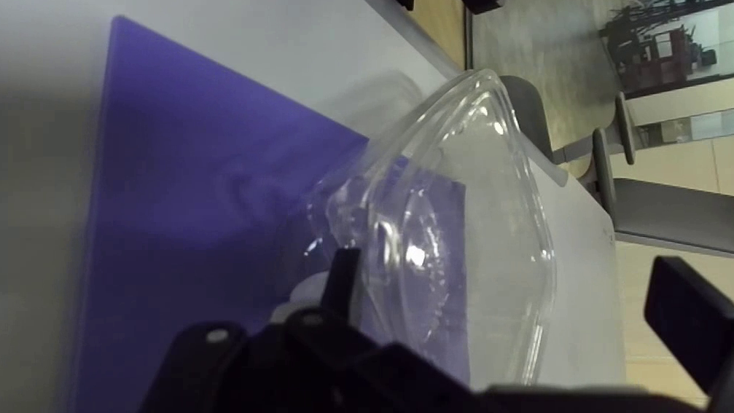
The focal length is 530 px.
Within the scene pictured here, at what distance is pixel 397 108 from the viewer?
31.9 cm

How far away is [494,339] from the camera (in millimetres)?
406

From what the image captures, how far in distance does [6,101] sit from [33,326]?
0.192ft

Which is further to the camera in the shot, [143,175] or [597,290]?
[597,290]

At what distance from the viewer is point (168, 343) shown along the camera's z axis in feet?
0.57

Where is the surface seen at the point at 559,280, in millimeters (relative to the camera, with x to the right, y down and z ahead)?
(215, 83, 582)

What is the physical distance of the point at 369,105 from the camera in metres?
0.29

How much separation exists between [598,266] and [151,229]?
731 millimetres

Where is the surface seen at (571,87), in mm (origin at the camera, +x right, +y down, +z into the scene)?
(1748, -1016, 4454)

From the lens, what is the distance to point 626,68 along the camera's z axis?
18.592ft

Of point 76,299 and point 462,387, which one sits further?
point 76,299

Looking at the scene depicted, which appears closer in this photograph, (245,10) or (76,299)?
(76,299)

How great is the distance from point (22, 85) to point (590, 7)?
246.03 inches

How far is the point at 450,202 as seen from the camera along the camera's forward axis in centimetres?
36.2

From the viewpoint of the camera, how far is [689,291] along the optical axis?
13.2 cm

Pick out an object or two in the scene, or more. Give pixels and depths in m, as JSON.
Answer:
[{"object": "grey chair", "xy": [681, 216], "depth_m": 1.372}]

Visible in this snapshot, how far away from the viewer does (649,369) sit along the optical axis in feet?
14.12

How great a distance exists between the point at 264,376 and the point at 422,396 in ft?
0.14
